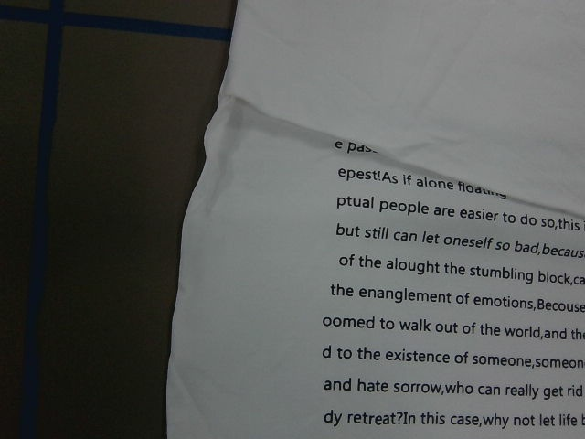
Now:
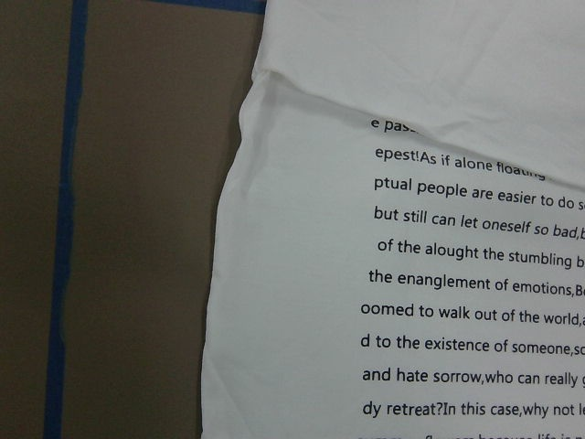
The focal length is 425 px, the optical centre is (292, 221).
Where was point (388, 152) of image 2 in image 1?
[350, 172]
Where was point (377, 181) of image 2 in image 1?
[340, 199]
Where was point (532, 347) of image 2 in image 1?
[493, 359]
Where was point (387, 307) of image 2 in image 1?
[348, 320]
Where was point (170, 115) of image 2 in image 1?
[140, 138]
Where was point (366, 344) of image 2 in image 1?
[327, 355]
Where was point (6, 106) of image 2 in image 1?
out of view
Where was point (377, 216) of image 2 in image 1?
[339, 232]
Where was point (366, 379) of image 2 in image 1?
[328, 388]
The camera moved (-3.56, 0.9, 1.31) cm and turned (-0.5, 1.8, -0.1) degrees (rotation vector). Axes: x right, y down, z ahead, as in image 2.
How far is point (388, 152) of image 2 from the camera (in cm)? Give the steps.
Same point in image 1: (350, 172)
Lens distortion: small
With the camera's turn undone = (350, 172) rotated by (0.5, -1.8, 0.1) degrees = (337, 169)
Shift in x = 337 − 388 = -51 px
Pixels from centre = 337 − 292 = 45 px
Depth = (focal length × move right − pixels from centre × move ahead) / shift = (425 × (-3.56) − 45 × 1.31) / (-51) = (-1513 − 58.95) / (-51) = -1571.95 / (-51) = 30.8 cm
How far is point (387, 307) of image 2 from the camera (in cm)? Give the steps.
Same point in image 1: (348, 320)
Lens distortion: small
With the camera's turn undone = (348, 320) rotated by (0.5, -1.8, 0.1) degrees = (334, 316)
Shift in x = 334 − 387 = -53 px
Pixels from centre = 334 − 292 = 42 px
Depth = (focal length × move right − pixels from centre × move ahead) / shift = (425 × (-3.56) − 42 × 1.31) / (-53) = (-1513 − 55.02) / (-53) = -1568.02 / (-53) = 29.6 cm
